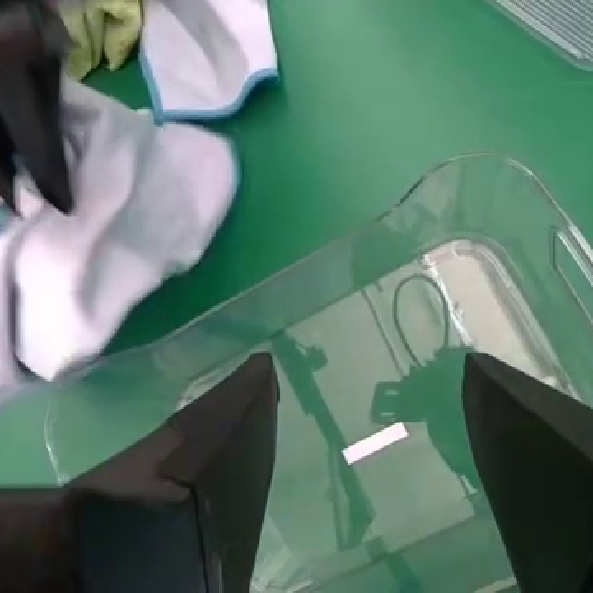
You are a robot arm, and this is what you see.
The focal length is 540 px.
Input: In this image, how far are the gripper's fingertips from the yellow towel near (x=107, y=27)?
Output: 0.391m, roughly.
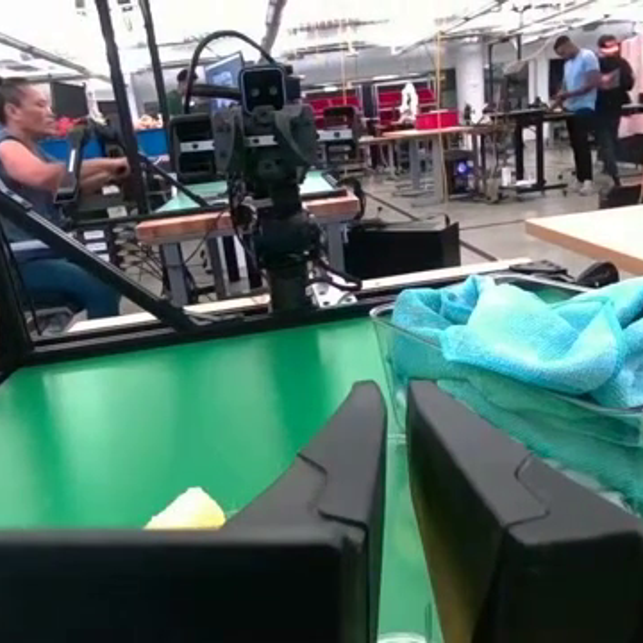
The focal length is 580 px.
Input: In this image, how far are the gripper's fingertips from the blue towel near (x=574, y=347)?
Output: 0.240m, roughly.
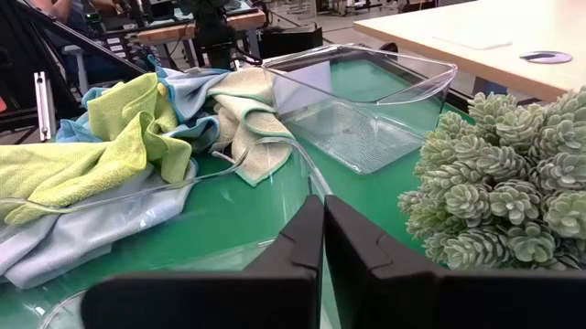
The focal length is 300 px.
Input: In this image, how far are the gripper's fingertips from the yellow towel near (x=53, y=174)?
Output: 0.359m, roughly.
